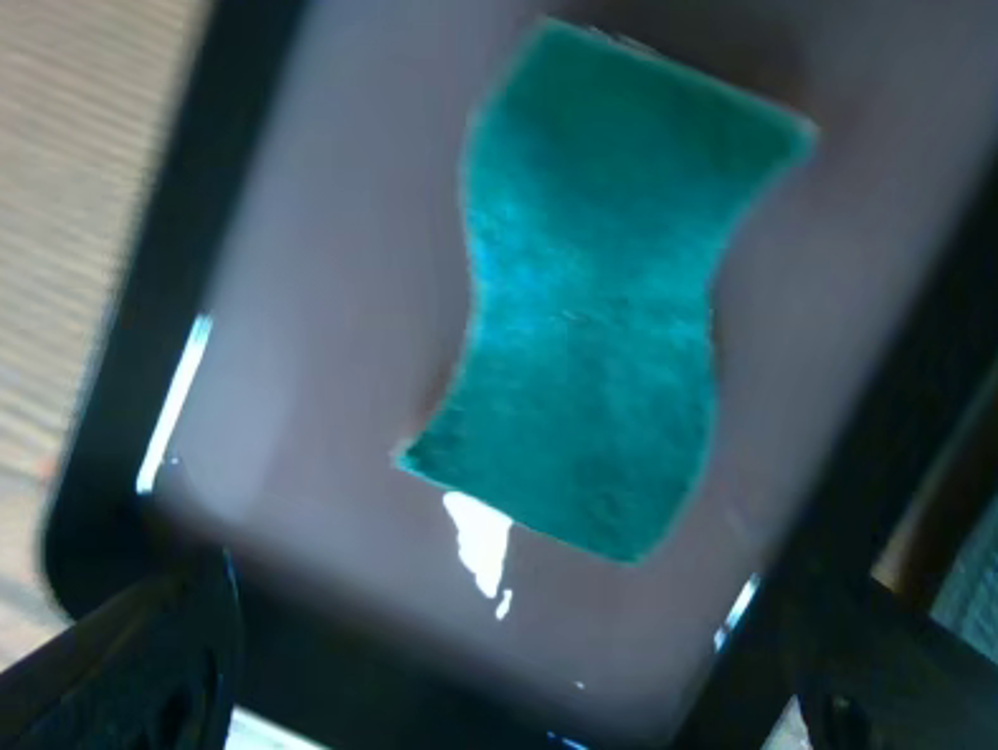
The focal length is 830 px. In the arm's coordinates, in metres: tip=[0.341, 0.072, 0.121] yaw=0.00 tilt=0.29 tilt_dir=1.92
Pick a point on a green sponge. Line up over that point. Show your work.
Green sponge: pixel (599, 325)
Spot straight below the gripper: (553, 362)
Offset right in the image ≈ 0.010 m
Offset up in the image ≈ 0.010 m
Image right, in the arm's axes = (cos(yaw), sin(yaw)) = (cos(0.00), sin(0.00)) = (1.000, 0.000)
Image up, in the arm's axes = (-sin(yaw), cos(yaw)) = (0.000, 1.000)
Move = offset right × image right + offset up × image up = 0.010 × (1.000, 0.000) + 0.010 × (0.000, 1.000) = (0.010, 0.010) m
Target = tip + move = (0.341, 0.072) + (0.010, 0.010) = (0.351, 0.082) m
Distance to move = √(0.010² + 0.010²) = 0.014 m
Already lined up (within 0.02 m)? 0.014 < 0.02, so yes
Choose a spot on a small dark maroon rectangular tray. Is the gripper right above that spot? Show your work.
Small dark maroon rectangular tray: pixel (330, 224)
Spot straight below the gripper: (553, 362)
Offset right in the image ≈ -0.064 m
Offset up in the image ≈ 0.029 m
Image right, in the arm's axes = (cos(yaw), sin(yaw)) = (cos(0.00), sin(0.00)) = (1.000, 0.000)
Image up, in the arm's axes = (-sin(yaw), cos(yaw)) = (0.000, 1.000)
Move = offset right × image right + offset up × image up = -0.064 × (1.000, 0.000) + 0.029 × (0.000, 1.000) = (-0.064, 0.029) m
Target = tip + move = (0.341, 0.072) + (-0.064, 0.029) = (0.277, 0.101) m
Distance to move = √((-0.064)² + 0.029²) = 0.070 m
Lined up (within 0.02 m)? 0.070 ≥ 0.02, so no
